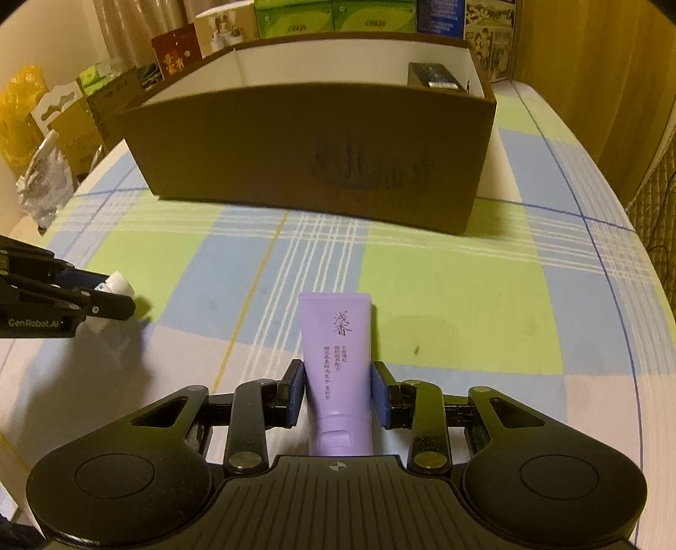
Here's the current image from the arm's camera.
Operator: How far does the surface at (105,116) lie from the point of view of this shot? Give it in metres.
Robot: 0.808 metres.
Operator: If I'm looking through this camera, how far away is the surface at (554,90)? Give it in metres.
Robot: 0.470 metres.
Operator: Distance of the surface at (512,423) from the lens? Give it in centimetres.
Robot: 7.0 centimetres.
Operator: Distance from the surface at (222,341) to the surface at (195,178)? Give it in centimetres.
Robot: 17.2 centimetres.
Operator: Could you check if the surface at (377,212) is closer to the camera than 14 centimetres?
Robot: No.
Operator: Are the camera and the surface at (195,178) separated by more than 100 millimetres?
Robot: Yes.
